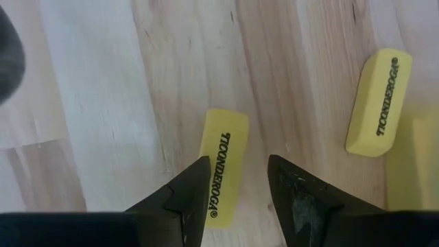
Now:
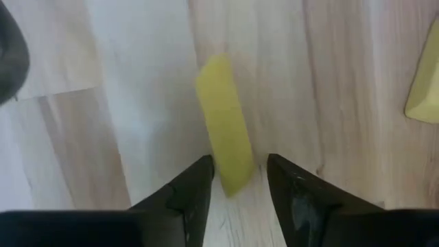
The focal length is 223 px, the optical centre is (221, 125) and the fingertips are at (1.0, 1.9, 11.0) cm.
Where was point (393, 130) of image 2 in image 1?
[336, 164]
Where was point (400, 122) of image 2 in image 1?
[342, 158]
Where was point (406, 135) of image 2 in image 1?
[349, 168]
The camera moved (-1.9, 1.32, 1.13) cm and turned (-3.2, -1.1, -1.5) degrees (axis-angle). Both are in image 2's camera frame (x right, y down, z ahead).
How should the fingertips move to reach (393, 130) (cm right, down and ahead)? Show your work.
Match in image 1: (336, 164)
Lens distortion: small
Without the rotation = (336, 164) rotated by (3.2, 1.1, 1.5) degrees = (340, 155)
Shift in x = 340 - 393 = -53 px
Pixels from centre = 340 - 221 = 119 px
Depth = (focal length × move right - pixels from centre × move ahead) / shift = (223 × (-1.9) - 119 × 1.13) / (-53) = (-423.7 - 134.47) / (-53) = -558.17 / (-53) = 10.5 cm
Right of the camera = (x - centre x) × depth / focal length = (393 - 221) × 10.5 / 223 = 8.1 cm
Down from the camera = (y - centre y) × depth / focal length = (130 - 125) × 10.5 / 223 = 0.2 cm
Offset = (right, down, depth) - fingertips = (8.1, 0.2, 10.5) - (1.0, 1.9, 11.0) = (7.1, -1.7, -0.5) cm
If I closed now, would that point be between the fingertips? no
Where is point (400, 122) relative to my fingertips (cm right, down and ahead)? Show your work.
Match in image 1: (342, 158)
Lens distortion: small
Without the rotation = (342, 158) rotated by (3.2, 1.1, 1.5) degrees = (346, 149)
Shift in x = 346 - 400 = -54 px
Pixels from centre = 346 - 221 = 125 px
Depth = (focal length × move right - pixels from centre × move ahead) / shift = (223 × (-1.9) - 125 × 1.13) / (-54) = (-423.7 - 141.25) / (-54) = -564.95 / (-54) = 10.5 cm
Right of the camera ≈ 8.6 cm
Down from the camera ≈ -0.2 cm
Offset = (right, down, depth) - fingertips = (8.6, -0.2, 10.5) - (1.0, 1.9, 11.0) = (7.6, -2.1, -0.5) cm
If I closed now, would that point be between the fingertips? no
